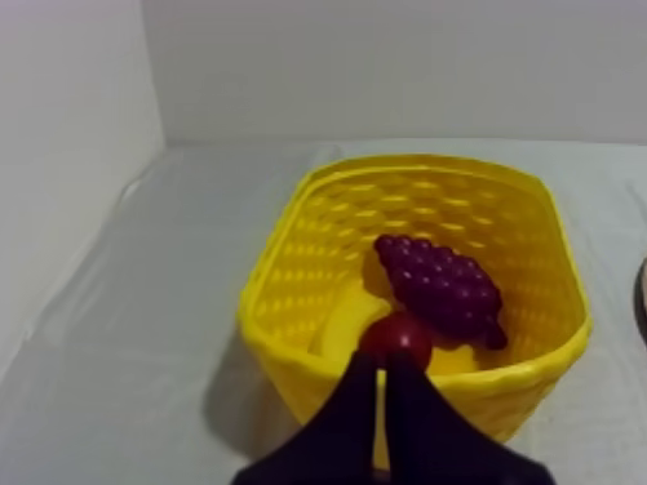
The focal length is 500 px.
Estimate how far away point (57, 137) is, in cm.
46.1
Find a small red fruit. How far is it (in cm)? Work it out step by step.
Position in the image: (398, 332)
Edge pixels: (362, 336), (430, 342)
Size in the image = sqrt((430 - 362)^2 + (342 - 336)^2) = 68 px
True size: about 4.8 cm
Depth = focal length * true size / size in the image = 500 * 4.8 / 68 = 35.3 cm
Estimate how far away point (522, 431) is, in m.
0.309
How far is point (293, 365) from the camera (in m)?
0.238
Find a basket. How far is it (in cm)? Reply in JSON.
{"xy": [466, 203], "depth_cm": 40.4}
